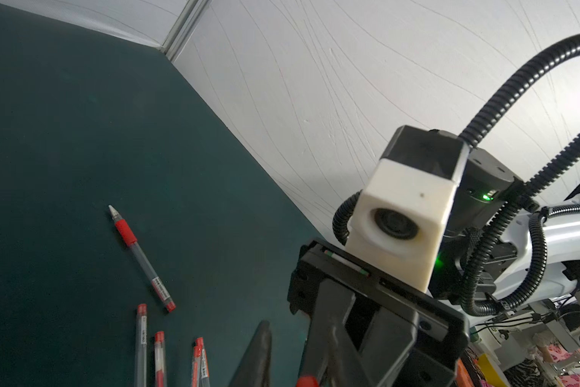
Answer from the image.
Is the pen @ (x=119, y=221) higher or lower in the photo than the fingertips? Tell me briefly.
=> In the photo, the pen @ (x=119, y=221) appears higher than the fingertips.
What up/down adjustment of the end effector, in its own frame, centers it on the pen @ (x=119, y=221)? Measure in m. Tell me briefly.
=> You'd move 0.073 m down.
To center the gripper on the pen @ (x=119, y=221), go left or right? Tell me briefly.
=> Looks like left.
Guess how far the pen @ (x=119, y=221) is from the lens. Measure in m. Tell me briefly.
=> About 0.292 m.
